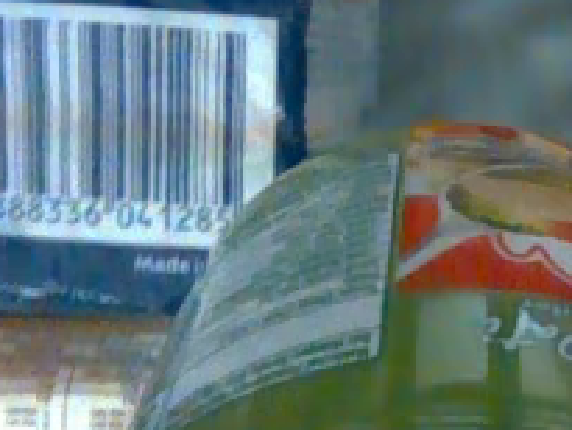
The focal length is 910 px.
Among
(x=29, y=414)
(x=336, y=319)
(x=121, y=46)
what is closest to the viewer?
(x=336, y=319)

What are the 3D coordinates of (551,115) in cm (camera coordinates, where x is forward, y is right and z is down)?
(17.8, 5.4, -2.0)

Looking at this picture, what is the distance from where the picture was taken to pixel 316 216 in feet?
0.294

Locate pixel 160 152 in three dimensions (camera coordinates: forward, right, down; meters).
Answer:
(0.121, -0.015, -0.008)

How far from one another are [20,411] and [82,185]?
0.070m

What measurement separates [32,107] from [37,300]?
0.084 feet

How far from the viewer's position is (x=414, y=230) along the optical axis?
0.081m

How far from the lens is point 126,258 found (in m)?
0.125

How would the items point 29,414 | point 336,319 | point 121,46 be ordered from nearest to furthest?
point 336,319 < point 121,46 < point 29,414

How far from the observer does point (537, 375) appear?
65mm

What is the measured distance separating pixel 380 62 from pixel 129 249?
0.256 ft

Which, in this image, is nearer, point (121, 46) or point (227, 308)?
point (227, 308)

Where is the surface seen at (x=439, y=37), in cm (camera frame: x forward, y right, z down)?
(18.0, 3.1, -3.6)

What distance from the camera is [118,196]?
0.405 ft

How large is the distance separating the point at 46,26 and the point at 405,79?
82 mm

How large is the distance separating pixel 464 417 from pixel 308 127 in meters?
0.064

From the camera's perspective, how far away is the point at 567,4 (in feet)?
0.550

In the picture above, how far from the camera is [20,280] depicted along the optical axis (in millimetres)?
128

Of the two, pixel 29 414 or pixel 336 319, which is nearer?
pixel 336 319

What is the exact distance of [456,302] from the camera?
2.82 inches

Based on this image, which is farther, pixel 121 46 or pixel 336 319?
pixel 121 46

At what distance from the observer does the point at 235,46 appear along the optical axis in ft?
0.383

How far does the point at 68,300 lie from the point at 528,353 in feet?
0.251
